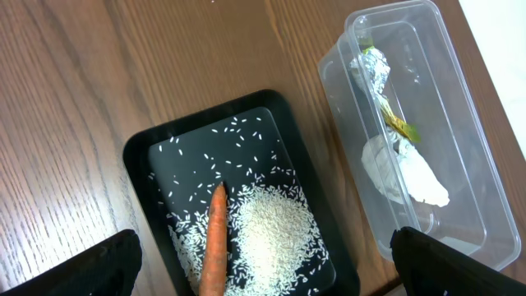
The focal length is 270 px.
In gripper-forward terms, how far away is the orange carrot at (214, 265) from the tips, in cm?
13.5 centimeters.
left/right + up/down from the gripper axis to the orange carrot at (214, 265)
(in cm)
Left 5.4 centimeters and down 17.2 centimeters.
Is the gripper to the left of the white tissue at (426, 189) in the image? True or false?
True.
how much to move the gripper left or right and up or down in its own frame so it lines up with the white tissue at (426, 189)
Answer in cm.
Right 21.6 centimeters and down 13.2 centimeters.
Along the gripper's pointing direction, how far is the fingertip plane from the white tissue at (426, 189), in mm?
223 millimeters.
